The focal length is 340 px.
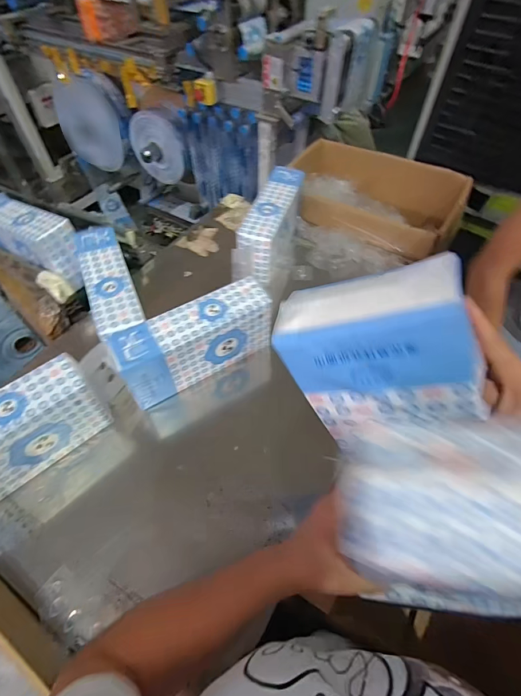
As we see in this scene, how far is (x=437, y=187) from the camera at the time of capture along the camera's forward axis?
1110 millimetres

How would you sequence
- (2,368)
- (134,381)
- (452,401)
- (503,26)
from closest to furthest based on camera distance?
(452,401) → (134,381) → (503,26) → (2,368)

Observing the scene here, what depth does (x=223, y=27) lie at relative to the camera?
115.9 centimetres

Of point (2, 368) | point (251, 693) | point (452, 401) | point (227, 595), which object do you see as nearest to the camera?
point (251, 693)

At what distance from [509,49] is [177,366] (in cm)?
159.8

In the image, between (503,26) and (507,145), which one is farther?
(507,145)

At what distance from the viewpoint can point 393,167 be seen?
1.20 metres

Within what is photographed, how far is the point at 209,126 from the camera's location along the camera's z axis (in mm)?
1538

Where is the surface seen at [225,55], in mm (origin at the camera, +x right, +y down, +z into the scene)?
(-125, -1049, 1232)

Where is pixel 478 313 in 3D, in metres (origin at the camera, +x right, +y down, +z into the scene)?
(0.198, -0.032, 0.312)

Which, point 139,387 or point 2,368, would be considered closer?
point 139,387

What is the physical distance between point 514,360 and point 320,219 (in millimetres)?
862

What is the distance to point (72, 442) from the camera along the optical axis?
2.161 ft

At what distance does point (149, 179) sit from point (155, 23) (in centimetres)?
98.6

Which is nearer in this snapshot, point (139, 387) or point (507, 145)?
point (139, 387)

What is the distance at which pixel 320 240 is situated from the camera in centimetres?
105.1

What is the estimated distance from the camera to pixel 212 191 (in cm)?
182.8

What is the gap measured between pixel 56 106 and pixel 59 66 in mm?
347

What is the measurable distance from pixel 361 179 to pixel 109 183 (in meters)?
1.93

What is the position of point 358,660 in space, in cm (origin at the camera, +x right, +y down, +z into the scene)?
(7.9, 25.2, 27.6)

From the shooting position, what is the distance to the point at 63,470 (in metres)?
0.67

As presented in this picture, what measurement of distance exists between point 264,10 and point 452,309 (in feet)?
5.20

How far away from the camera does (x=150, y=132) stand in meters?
1.80
